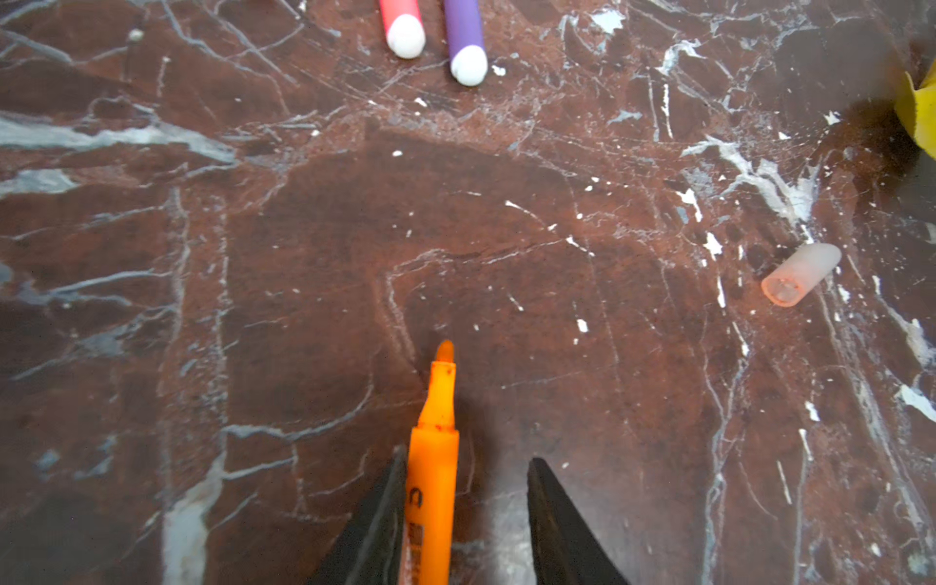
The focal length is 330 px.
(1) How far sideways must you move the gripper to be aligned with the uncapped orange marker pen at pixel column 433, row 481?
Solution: With respect to the gripper tips, the lateral displacement of the uncapped orange marker pen at pixel column 433, row 481 is 0.8 centimeters left.
